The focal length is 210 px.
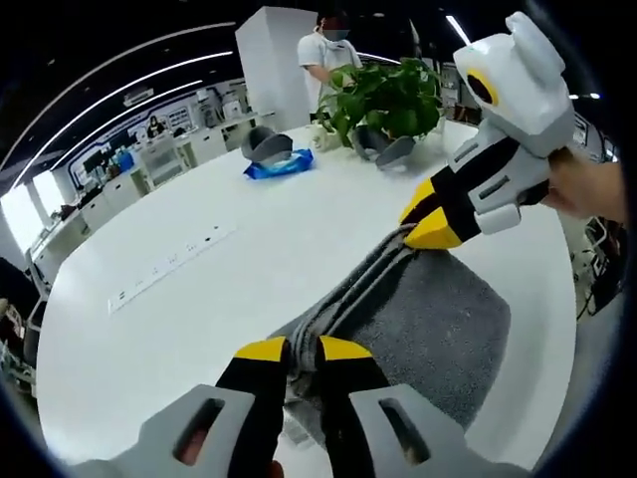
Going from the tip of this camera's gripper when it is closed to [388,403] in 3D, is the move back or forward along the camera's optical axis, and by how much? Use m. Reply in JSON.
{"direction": "back", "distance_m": 0.076}

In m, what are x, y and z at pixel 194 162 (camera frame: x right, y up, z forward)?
(-1.378, 0.943, 2.111)

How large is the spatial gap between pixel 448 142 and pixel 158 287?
38.24 inches

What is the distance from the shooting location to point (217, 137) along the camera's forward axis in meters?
2.141

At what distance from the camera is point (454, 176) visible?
0.433 ft

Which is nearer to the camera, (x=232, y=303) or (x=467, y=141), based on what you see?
(x=467, y=141)

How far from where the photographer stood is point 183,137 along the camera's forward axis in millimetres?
2126

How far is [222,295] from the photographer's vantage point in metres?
0.240

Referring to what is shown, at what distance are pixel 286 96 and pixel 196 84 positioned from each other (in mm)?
3976

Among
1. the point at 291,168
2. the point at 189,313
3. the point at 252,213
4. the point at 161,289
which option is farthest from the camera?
the point at 291,168

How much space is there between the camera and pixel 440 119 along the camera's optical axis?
0.457 m

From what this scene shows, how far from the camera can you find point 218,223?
37.1 cm

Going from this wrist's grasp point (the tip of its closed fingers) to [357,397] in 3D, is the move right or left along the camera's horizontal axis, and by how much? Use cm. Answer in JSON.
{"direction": "right", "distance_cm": 1.7}

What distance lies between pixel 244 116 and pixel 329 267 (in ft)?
10.576

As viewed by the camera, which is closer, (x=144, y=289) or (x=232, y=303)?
(x=232, y=303)

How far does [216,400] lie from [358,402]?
0.145ft

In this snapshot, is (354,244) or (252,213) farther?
(252,213)

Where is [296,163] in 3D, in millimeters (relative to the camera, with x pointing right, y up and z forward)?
(-35, 189, 485)

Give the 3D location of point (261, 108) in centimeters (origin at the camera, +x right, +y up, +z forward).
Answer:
(-81.5, 221.1, 291.0)

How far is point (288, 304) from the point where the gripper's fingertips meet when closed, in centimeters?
10.0

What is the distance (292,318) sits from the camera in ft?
0.675

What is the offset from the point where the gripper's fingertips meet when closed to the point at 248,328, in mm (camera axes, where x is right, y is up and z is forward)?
(-63, -39, 77)

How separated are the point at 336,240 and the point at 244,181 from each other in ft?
1.111

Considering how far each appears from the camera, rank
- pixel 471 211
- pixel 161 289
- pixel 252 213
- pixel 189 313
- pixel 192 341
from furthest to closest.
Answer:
pixel 252 213
pixel 161 289
pixel 189 313
pixel 192 341
pixel 471 211

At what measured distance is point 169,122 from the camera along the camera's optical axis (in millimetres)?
4119

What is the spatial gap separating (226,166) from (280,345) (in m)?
0.701

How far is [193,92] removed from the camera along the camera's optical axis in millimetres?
4076
